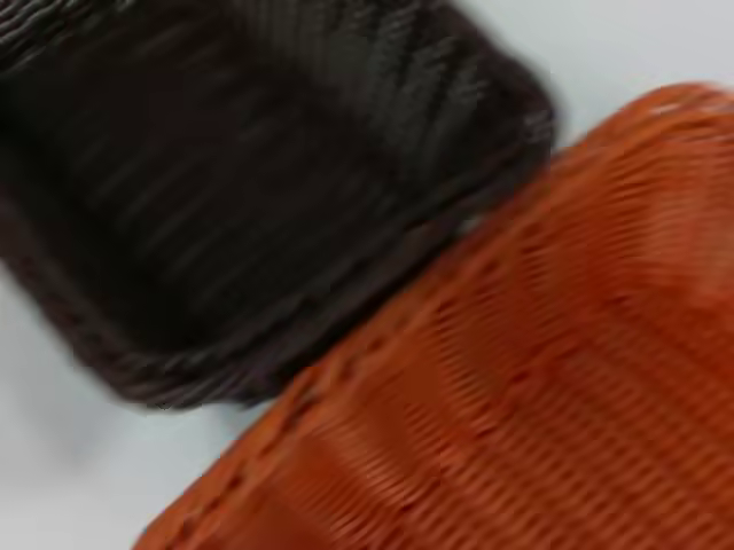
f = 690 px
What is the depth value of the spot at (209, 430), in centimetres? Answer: Around 34.7 cm.
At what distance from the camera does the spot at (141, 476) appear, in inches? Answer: I'd say 13.4 in.
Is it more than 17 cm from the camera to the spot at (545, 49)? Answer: Yes.
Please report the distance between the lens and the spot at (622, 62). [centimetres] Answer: The spot at (622, 62) sits about 39.3 cm away.
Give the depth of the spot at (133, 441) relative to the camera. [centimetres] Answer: Approximately 34.8 cm.
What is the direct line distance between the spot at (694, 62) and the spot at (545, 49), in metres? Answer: Roughly 0.081 m in a straight line.
